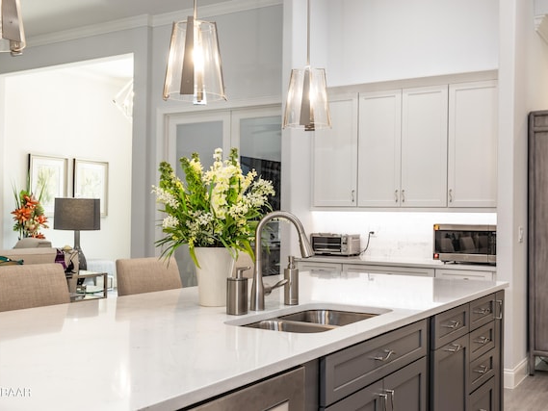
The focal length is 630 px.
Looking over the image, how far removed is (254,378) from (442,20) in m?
4.59

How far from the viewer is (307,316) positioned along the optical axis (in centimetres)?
243

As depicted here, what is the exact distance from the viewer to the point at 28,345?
158 centimetres

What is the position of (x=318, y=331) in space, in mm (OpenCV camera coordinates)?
(155, 440, 2198)

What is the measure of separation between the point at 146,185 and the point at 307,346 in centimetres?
491

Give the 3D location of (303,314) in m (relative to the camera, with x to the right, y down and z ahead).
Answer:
(0.11, 0.42, 2.42)

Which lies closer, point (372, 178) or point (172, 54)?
point (172, 54)

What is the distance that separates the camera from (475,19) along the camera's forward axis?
516cm

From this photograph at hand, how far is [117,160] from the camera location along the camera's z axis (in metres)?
9.20

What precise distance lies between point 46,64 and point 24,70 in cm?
37

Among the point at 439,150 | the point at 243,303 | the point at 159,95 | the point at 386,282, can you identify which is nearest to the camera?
the point at 243,303

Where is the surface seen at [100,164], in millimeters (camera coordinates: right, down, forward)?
(-2463, -589, 8895)

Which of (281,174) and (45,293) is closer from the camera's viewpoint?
(45,293)

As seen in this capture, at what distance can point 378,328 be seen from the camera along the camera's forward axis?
193 cm

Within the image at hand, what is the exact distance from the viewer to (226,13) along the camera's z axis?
19.5ft

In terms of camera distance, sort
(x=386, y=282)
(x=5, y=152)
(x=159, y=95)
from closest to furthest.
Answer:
(x=386, y=282) < (x=159, y=95) < (x=5, y=152)

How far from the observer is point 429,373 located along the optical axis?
2.39 m

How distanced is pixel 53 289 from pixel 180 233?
600 mm

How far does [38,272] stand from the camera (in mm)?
2408

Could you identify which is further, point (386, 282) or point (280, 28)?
point (280, 28)

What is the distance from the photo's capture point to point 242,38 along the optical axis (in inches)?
230

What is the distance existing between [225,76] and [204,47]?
3649mm

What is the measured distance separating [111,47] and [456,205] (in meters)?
3.90
